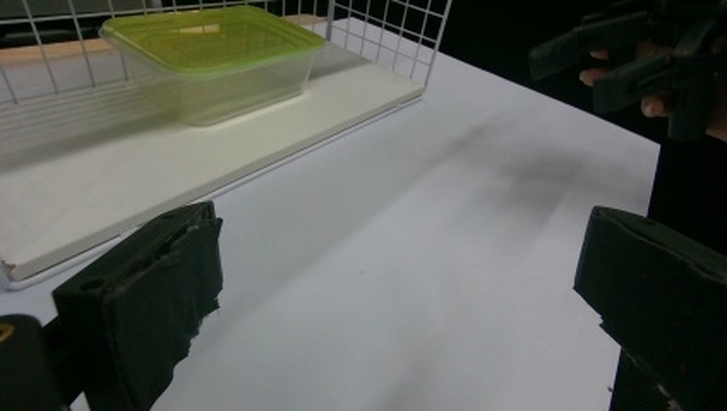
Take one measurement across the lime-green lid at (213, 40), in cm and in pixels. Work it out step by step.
Real size ≈ 14.4 cm
Edges: (134, 48), (310, 32)
Size in the image = √((310 − 134)² + (48 − 32)²) = 177 px
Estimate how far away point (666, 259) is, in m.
0.068
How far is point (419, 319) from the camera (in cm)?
20.7
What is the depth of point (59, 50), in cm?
34.2
